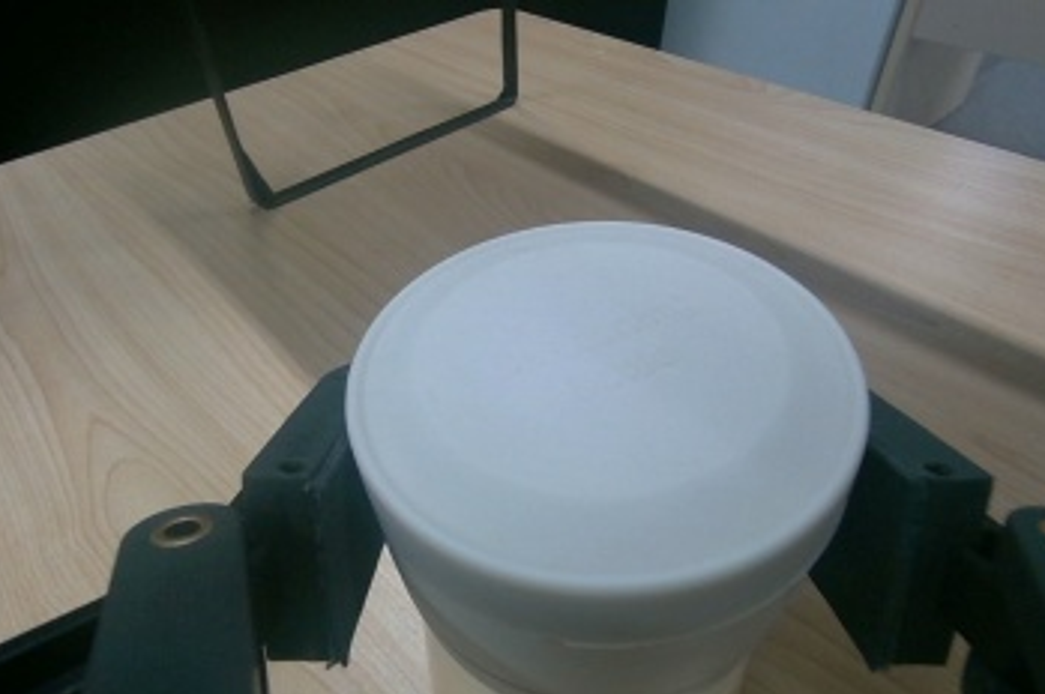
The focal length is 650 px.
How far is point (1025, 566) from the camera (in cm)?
6.5
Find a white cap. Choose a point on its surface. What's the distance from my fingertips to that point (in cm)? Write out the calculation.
Where the fingertips would meet: at (574, 397), depth ~ 11.2 cm
White cap: at (609, 396), depth ~ 8.2 cm
Forward = object depth - fingertip depth = 8.2 - 11.2 = -3.0 cm
Right of the fingertips ~ 0.2 cm
Down from the fingertips ~ -0.2 cm
Straight-line distance = sqrt(forward**2 + right**2 + down**2) = sqrt((-3.0)**2 + 0.2**2 + (-0.2)**2) = 3.0 cm
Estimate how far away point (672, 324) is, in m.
0.091
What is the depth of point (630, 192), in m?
0.514
